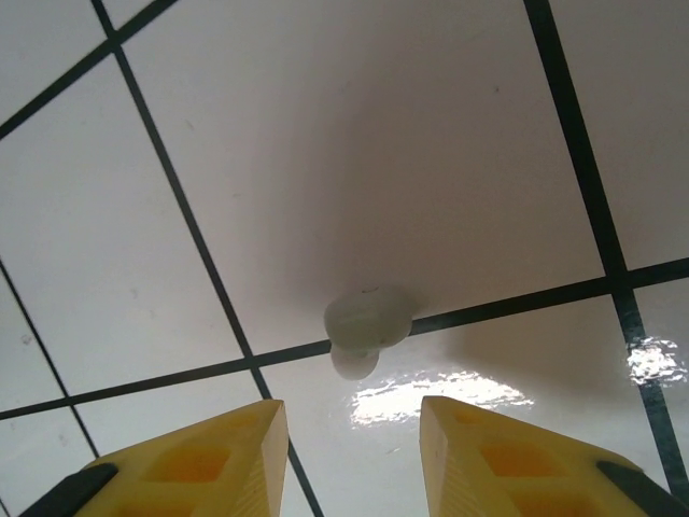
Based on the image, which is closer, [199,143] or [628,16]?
[628,16]

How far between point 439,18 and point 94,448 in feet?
0.658

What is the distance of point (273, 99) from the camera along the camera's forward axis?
105 millimetres

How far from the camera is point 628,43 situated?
7.6 centimetres

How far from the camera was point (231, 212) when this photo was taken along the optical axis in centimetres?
11.8

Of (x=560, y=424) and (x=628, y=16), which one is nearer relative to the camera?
(x=628, y=16)

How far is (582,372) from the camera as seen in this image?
0.095m

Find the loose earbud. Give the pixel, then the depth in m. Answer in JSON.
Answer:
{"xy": [366, 321], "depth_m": 0.101}

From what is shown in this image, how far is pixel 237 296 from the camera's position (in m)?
0.126

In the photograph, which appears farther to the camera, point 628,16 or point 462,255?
point 462,255

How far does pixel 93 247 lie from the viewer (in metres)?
0.144

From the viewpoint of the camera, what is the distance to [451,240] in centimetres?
9.8

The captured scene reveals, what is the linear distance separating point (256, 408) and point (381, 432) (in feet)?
0.163

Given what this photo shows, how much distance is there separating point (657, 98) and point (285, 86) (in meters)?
0.077

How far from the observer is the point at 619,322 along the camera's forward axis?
0.293 ft

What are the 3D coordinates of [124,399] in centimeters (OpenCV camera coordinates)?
(-8.4, 5.2, 16.1)

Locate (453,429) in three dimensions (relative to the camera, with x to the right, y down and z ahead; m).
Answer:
(0.019, 0.029, 0.073)

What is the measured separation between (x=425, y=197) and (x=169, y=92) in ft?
0.248
